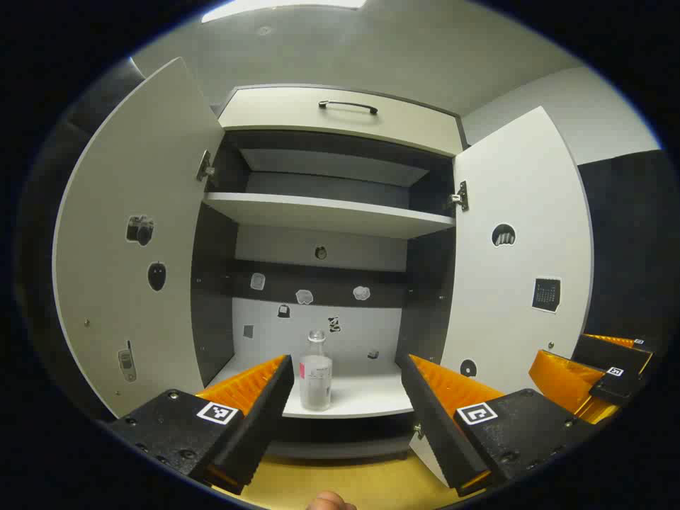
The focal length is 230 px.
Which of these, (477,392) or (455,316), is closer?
(477,392)

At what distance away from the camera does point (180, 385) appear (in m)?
0.226

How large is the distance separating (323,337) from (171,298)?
256mm

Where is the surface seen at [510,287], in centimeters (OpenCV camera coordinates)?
(21.5, 4.5, 22.5)

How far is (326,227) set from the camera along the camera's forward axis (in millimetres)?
547

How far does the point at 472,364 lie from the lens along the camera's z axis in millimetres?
262

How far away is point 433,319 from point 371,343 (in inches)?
9.47

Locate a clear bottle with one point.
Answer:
(315,372)

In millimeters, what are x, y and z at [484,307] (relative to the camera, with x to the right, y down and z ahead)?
(205, 85, 269)

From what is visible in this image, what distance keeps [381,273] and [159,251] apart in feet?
1.704

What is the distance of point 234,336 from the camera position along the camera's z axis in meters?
0.568

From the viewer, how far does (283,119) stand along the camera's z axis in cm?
35.3

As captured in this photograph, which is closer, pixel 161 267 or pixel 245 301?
pixel 161 267

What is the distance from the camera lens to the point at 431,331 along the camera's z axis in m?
0.424

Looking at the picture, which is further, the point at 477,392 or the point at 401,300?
the point at 401,300

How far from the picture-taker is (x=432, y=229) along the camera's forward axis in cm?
45.7

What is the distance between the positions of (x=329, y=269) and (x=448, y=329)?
0.345m

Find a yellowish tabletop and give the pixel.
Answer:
(350, 485)

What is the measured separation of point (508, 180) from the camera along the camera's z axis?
0.781ft
